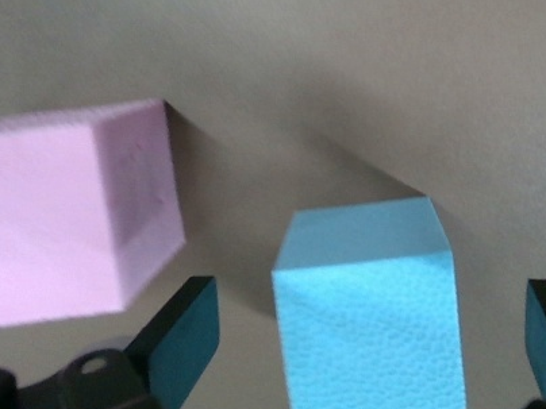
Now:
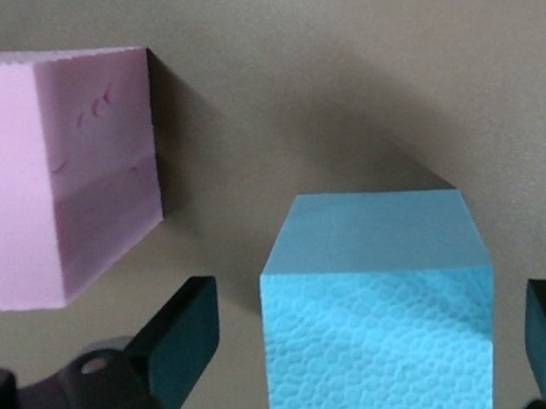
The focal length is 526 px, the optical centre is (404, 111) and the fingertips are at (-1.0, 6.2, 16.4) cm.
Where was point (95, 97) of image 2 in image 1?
[131, 146]
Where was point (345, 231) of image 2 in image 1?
[336, 235]
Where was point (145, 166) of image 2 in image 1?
[168, 198]
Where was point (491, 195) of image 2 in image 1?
[455, 198]
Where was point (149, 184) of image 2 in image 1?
[172, 212]
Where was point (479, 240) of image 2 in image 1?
[442, 234]
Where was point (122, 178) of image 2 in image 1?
[153, 209]
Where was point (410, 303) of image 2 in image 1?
[391, 285]
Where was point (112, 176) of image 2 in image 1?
[146, 207]
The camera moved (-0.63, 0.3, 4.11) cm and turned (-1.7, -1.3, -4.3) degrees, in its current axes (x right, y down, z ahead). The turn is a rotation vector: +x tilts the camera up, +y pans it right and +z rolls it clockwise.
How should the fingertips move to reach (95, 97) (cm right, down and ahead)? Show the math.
In image 1: (131, 146)
Lens distortion: small
With the camera's turn undone = (131, 146) rotated by (1.7, 1.3, 4.3) degrees = (145, 110)
Disparity in x = 145 - 95 = 50 px
Pixels from centre = 145 - 404 = -259 px
Depth = (focal length × move right - pixels from centre × move ahead) / disparity = (526 × (-0.63) - (-259) × 4.11) / 50 = (-331.38 - (-1064.49)) / 50 = 733.11 / 50 = 14.7 cm
Right of the camera = (x - centre x) × depth / focal length = (95 - 404) × 14.7 / 526 = -8.6 cm
Down from the camera = (y - centre y) × depth / focal length = (97 - 111) × 14.7 / 526 = -0.4 cm
From the fingertips = (right, down, depth) - fingertips = (-8.6, -0.4, 14.7) - (-1.0, 6.2, 16.4) = (-7.6, -6.6, -1.7) cm
Is that point where the fingertips would close? no
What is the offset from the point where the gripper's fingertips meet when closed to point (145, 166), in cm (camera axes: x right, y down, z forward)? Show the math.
In image 1: (168, 198)
Lens distortion: small
With the camera's turn undone = (168, 198) rotated by (1.7, 1.3, 4.3) degrees = (178, 164)
Disparity in x = 178 - 145 = 33 px
Pixels from centre = 178 - 404 = -226 px
Depth = (focal length × move right - pixels from centre × move ahead) / disparity = (526 × (-0.63) - (-226) × 4.11) / 33 = (-331.38 - (-928.86)) / 33 = 597.48 / 33 = 18.1 cm
Right of the camera = (x - centre x) × depth / focal length = (145 - 404) × 18.1 / 526 = -8.9 cm
Down from the camera = (y - centre y) × depth / focal length = (166 - 111) × 18.1 / 526 = 1.9 cm
From the fingertips = (right, down, depth) - fingertips = (-8.9, 1.9, 18.1) - (-1.0, 6.2, 16.4) = (-7.9, -4.3, 1.7) cm
Is that point where the fingertips would close? no
